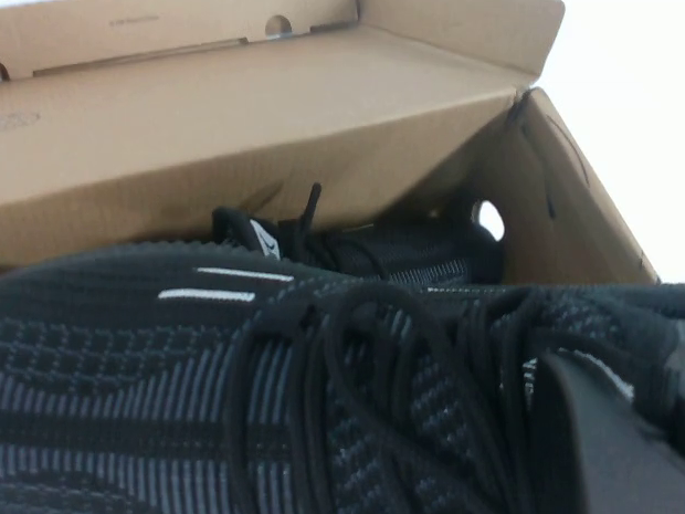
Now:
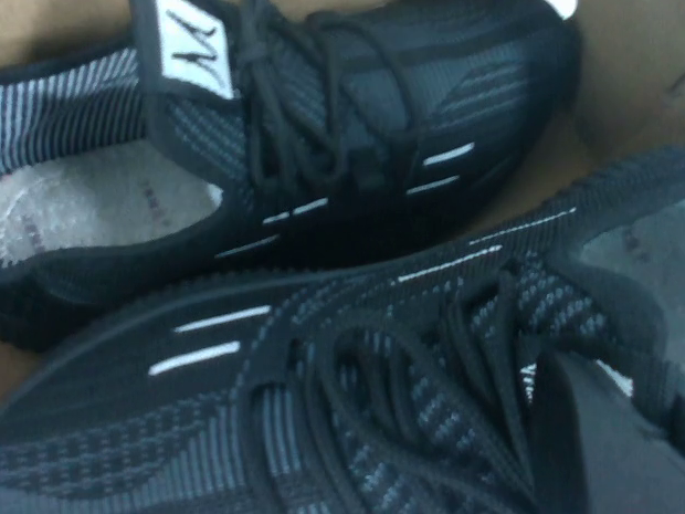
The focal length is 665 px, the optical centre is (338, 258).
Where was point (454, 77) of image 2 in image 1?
[423, 282]
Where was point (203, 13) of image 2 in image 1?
[267, 236]
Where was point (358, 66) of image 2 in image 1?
[359, 272]
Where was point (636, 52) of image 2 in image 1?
[548, 274]
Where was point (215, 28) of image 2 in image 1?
[273, 246]
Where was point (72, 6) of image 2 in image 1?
[167, 219]
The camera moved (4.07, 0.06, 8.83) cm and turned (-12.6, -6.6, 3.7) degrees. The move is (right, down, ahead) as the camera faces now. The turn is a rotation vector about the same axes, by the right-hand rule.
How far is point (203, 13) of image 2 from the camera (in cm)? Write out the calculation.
Same point in image 1: (267, 236)
Lens distortion: small
With the camera's turn undone = (267, 236) rotated by (12.6, 6.6, -3.7) degrees = (337, 89)
Disparity in x = 337 − 203 = 134 px
Pixels from centre = 337 − 338 = -1 px
Depth = (focal length × move right − pixels from centre × move ahead) ÷ disparity = (665 × 4.07 − (-1) × 8.83) ÷ 134 = (2706.55 − (-8.83)) ÷ 134 = 2715.38 ÷ 134 = 20.3 cm
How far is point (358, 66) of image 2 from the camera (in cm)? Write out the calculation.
Same point in image 1: (359, 272)
Lens distortion: small
With the camera's turn undone = (359, 272) rotated by (12.6, 6.6, -3.7) degrees = (434, 119)
Disparity in x = 434 − 358 = 76 px
Pixels from centre = 434 − 338 = 96 px
Depth = (focal length × move right − pixels from centre × move ahead) ÷ disparity = (665 × 4.07 − 96 × 8.83) ÷ 76 = (2706.55 − 847.68) ÷ 76 = 1858.87 ÷ 76 = 24.5 cm
